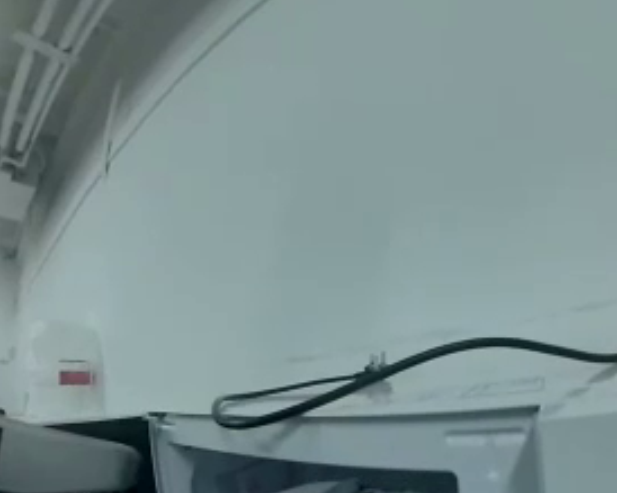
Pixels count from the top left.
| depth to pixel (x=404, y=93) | 619 millimeters. |
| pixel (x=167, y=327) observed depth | 1009 millimeters. |
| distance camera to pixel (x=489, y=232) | 446 millimeters. |
